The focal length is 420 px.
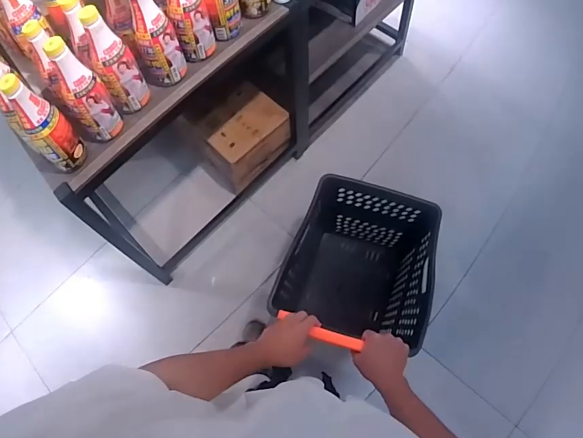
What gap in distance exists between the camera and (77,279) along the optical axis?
1.645 meters

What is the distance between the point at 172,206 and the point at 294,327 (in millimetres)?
1155

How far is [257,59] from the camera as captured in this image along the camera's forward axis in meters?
1.363

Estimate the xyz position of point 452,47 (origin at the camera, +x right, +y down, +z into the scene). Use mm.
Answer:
(853, -835, 1920)

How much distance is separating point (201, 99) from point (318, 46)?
49.0 cm

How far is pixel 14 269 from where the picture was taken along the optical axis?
67.51 inches

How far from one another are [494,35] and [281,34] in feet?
4.447

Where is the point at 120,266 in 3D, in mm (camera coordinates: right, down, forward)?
(-708, 217, 1670)

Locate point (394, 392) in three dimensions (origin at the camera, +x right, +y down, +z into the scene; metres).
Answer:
(0.173, 0.283, 0.629)

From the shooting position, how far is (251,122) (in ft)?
4.954

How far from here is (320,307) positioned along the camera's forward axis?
4.759ft

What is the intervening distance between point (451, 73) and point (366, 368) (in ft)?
5.350

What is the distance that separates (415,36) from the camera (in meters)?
1.964

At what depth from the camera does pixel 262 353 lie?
0.642 meters

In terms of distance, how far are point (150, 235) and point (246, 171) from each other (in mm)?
491

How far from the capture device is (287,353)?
67.3 cm

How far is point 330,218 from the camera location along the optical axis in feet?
4.781
